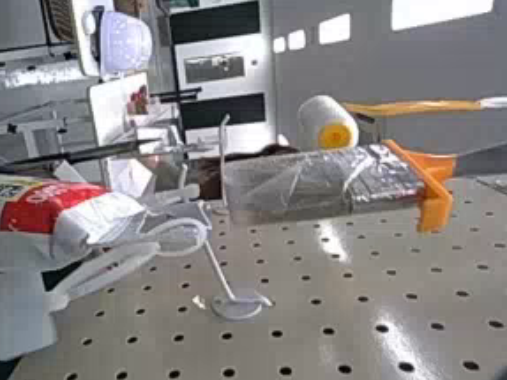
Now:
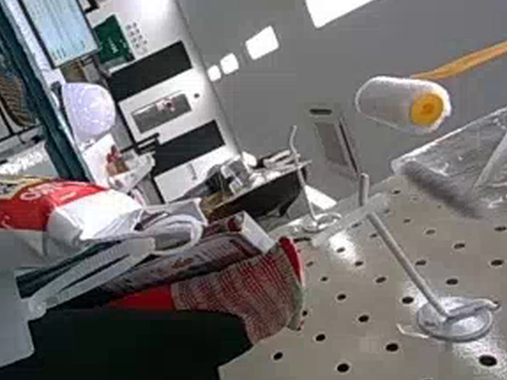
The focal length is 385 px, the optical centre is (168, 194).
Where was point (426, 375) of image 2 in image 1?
[182, 332]
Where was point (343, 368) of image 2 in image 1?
[140, 312]
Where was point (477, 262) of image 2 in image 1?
[295, 273]
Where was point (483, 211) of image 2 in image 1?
[238, 220]
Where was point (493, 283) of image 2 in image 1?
[285, 289]
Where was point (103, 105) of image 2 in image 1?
[138, 44]
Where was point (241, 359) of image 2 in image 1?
hidden
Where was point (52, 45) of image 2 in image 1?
out of view
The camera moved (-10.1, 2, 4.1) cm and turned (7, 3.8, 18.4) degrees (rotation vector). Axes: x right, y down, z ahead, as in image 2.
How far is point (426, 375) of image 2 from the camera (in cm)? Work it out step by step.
Same point in image 1: (182, 332)
Lens distortion: small
With the camera's turn undone = (182, 332) rotated by (-7, -3.8, -18.4) degrees = (210, 378)
Shift in x = 210 - 426 = -216 px
Pixels from centre = 210 - 168 = 42 px
Depth = (focal length · move right - pixels from centre · move ahead) / shift = (385 · (-10.1) - 42 · 4.1) / (-216) = (-3888.5 - 172.2) / (-216) = -4060.7 / (-216) = 18.8 cm
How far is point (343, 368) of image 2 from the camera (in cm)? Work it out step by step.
Same point in image 1: (140, 312)
Lens distortion: small
With the camera's turn undone = (140, 312) rotated by (-7, -3.8, -18.4) degrees = (161, 373)
Shift in x = 161 - 343 = -182 px
Pixels from centre = 161 - 168 = -7 px
Depth = (focal length · move right - pixels from centre · move ahead) / shift = (385 · (-10.1) - (-7) · 4.1) / (-182) = (-3888.5 - (-28.7)) / (-182) = -3859.8 / (-182) = 21.2 cm
